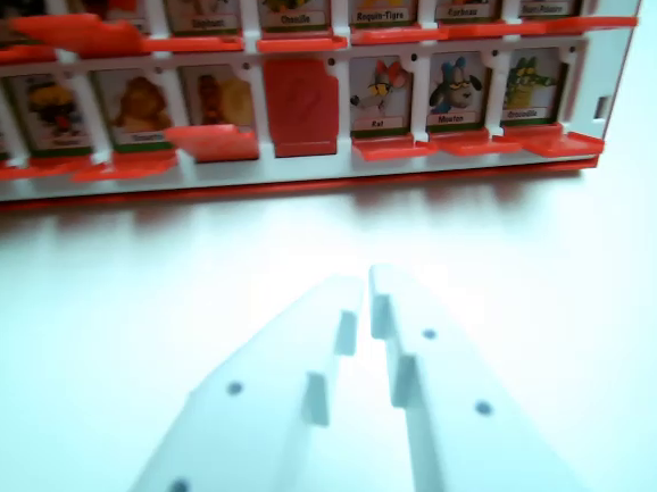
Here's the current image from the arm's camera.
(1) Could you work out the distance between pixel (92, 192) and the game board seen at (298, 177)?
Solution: 8 centimeters
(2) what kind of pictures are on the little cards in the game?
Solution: cartoon animals
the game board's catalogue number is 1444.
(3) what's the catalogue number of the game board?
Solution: the game board's catalogue number is 1444.
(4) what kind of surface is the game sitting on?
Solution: it's sitting on a plain white surface.
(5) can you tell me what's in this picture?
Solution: a red and white game board with flip-up frames holding cartoon animal cards sits on a white surface, with the pale gripper fingers reaching in from the bottom.
